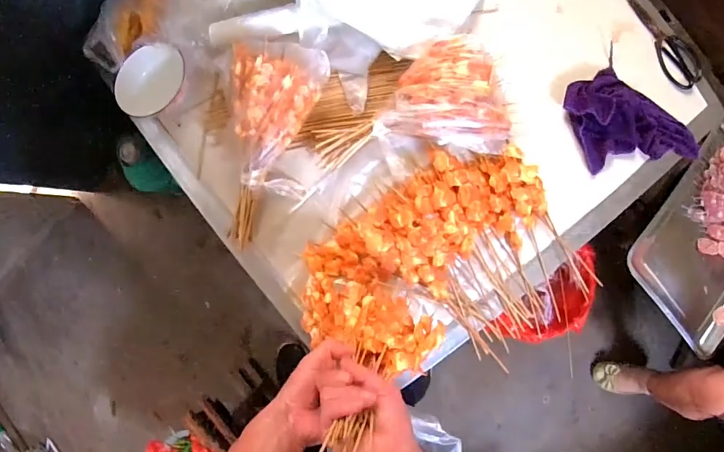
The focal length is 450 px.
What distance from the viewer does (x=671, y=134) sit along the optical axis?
605 millimetres

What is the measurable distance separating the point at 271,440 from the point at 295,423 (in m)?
0.032

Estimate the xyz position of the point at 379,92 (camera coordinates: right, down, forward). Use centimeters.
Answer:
(2.6, -19.9, 64.1)

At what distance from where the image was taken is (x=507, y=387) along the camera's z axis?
1.087 m

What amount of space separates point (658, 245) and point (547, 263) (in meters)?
0.344

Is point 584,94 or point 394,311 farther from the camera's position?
point 584,94

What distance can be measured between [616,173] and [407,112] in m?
0.338

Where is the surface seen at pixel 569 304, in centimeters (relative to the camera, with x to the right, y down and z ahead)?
(43.2, 15.1, 85.0)

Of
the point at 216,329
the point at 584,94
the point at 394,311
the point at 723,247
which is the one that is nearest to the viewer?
the point at 394,311

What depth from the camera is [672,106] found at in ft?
1.968

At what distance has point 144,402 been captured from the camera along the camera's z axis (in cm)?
112.5

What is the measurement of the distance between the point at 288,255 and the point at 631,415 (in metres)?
1.075

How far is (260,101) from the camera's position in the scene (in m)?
0.554

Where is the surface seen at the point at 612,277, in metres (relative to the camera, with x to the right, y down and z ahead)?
(0.686, 0.116, 1.083)

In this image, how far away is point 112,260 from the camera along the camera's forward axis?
1143 mm

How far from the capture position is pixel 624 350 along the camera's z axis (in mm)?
1072

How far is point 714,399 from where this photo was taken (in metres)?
0.659

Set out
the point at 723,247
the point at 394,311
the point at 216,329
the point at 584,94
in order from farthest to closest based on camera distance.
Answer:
the point at 216,329, the point at 723,247, the point at 584,94, the point at 394,311

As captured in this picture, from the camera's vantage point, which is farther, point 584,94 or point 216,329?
point 216,329

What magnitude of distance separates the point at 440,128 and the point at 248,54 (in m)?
0.273

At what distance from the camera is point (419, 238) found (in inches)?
23.27

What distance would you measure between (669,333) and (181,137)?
1295 mm
